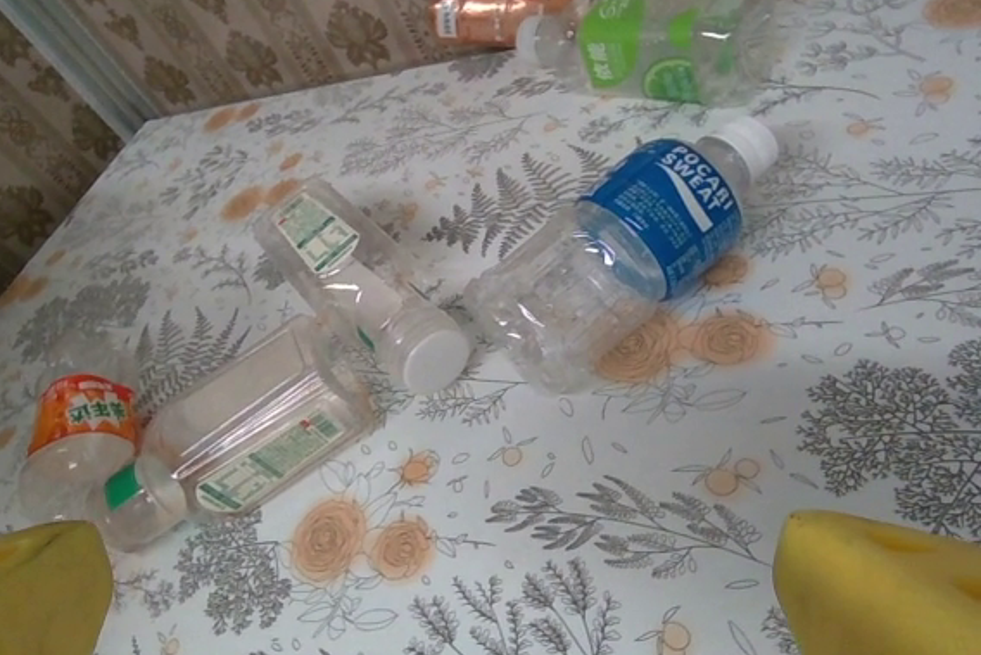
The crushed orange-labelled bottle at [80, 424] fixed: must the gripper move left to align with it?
Yes.
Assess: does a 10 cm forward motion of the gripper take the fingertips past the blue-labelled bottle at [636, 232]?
No.
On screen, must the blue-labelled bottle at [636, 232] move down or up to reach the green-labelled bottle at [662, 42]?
Up.
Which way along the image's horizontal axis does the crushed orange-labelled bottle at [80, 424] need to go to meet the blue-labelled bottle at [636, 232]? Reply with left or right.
Right.
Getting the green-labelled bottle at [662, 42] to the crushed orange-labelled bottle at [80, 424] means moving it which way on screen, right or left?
Left.
